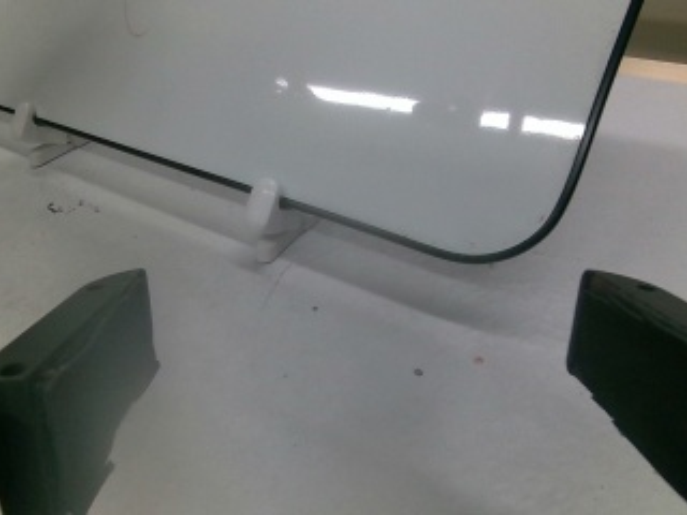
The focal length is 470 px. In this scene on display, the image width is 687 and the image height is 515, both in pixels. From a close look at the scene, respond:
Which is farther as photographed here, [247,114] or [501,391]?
[247,114]

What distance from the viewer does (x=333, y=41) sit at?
17.9 cm

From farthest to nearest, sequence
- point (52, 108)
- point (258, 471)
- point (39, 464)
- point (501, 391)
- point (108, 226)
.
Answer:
point (52, 108) > point (108, 226) > point (501, 391) > point (258, 471) > point (39, 464)

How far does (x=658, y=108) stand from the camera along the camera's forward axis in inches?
11.76

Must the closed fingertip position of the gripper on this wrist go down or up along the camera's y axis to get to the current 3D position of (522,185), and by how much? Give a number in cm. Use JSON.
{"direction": "up", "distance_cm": 3.2}

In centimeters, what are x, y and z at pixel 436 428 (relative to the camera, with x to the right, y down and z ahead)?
(2.9, 5.3, 14.5)

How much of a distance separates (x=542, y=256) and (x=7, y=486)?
196 mm

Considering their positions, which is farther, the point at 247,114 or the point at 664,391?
the point at 247,114

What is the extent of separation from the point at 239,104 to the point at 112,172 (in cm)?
10.5

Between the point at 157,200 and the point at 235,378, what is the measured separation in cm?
11.9

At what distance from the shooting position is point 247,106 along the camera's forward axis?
19.2 centimetres

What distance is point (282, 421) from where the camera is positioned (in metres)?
0.15

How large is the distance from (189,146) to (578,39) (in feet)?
0.50

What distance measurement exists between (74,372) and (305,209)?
12.6 centimetres

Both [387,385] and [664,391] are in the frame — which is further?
[387,385]

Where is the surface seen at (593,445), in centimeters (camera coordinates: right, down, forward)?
(7.4, 5.6, 14.2)

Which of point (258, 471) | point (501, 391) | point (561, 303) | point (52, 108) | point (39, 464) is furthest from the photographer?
point (52, 108)

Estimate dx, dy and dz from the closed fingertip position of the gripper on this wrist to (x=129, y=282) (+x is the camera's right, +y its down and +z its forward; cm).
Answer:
(-4.1, -0.4, -3.0)

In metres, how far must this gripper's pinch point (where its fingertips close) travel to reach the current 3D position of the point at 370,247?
0.10

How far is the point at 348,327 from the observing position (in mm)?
174

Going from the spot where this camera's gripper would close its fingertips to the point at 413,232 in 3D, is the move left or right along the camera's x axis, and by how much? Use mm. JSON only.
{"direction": "right", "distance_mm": 22}

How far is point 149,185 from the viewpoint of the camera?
24.3 centimetres

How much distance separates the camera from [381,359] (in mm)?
163

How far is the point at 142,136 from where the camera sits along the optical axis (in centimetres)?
21.4

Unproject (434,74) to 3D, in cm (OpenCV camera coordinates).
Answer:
(3.2, -6.4, 16.5)

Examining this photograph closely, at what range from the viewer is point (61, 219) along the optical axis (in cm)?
22.2

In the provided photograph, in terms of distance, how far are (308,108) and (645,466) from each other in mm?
161
